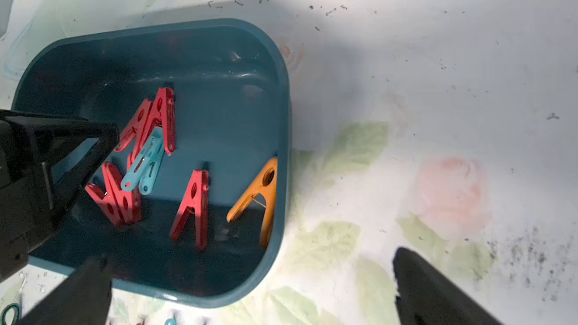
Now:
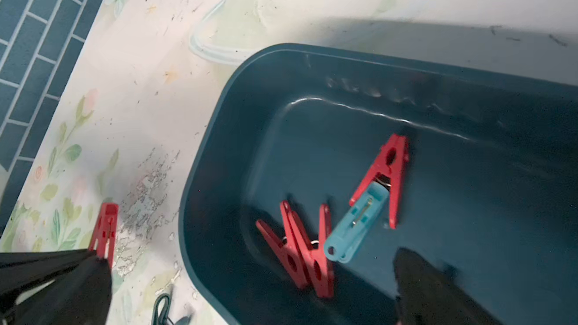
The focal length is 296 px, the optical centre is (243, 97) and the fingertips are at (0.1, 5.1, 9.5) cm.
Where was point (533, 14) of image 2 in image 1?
out of view
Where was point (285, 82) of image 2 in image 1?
[79, 73]
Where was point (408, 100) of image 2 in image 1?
[165, 59]
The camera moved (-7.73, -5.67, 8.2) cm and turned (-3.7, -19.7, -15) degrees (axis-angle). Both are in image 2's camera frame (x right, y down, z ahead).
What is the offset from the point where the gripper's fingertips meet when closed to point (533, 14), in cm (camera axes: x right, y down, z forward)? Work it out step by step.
In image 1: out of view, so can't triangulate
Estimated depth ≈ 18.9 cm
Right of the camera ≈ 18.6 cm
Down from the camera ≈ -5.0 cm
From the fingertips = (right, down, depth) - fingertips = (18.6, -5.0, 18.9) - (0.1, 5.1, 9.5) = (18.5, -10.1, 9.4) cm
Between the fingers? no
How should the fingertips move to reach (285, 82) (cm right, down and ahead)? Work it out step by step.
In image 1: (79, 73)
Lens distortion: small
Without the rotation = (79, 73) rotated by (3.7, 19.7, 15) degrees = (205, 32)
Parallax in x = 205 - 285 = -80 px
Pixels from centre = 205 - 243 = -38 px
Depth = (focal length * move right - pixels from centre * move ahead) / parallax = (296 * (-7.73) - (-38) * 8.2) / (-80) = (-2288.08 - (-311.6)) / (-80) = -1976.48 / (-80) = 24.7 cm
Right of the camera = (x - centre x) * depth / focal length = (285 - 243) * 24.7 / 296 = 3.5 cm
Down from the camera = (y - centre y) * depth / focal length = (82 - 97) * 24.7 / 296 = -1.3 cm
From the fingertips = (right, down, depth) - fingertips = (3.5, -1.3, 24.7) - (0.1, 5.1, 9.5) = (3.4, -6.4, 15.2) cm
Between the fingers? no
